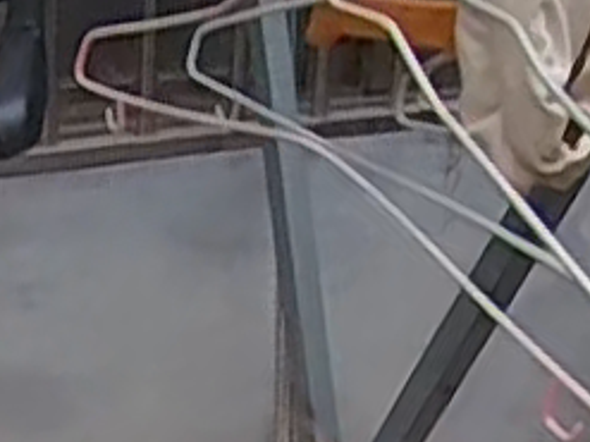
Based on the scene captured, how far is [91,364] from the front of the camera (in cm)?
151.0

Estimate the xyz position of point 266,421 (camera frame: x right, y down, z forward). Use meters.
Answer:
(-0.034, 0.234, 1.634)

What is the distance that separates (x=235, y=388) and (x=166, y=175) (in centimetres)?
26.6

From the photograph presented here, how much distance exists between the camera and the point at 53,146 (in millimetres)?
1501

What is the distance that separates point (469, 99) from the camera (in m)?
0.699

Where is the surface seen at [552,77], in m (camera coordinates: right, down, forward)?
(0.118, -0.066, 0.641)

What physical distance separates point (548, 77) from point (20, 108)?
40.9 centimetres

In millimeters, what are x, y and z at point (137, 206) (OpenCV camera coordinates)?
(-175, -16, 1532)

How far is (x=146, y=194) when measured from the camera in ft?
5.027

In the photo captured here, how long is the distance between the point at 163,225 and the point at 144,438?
23.7 cm

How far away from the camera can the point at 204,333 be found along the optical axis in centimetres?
158.7

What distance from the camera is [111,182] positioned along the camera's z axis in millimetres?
1513

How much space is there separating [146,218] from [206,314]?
0.440ft

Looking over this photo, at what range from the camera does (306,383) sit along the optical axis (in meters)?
1.132

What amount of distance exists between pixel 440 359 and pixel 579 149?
0.351 metres

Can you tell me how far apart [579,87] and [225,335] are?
95.2 centimetres

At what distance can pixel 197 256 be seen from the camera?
5.152ft

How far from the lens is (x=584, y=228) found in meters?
1.272
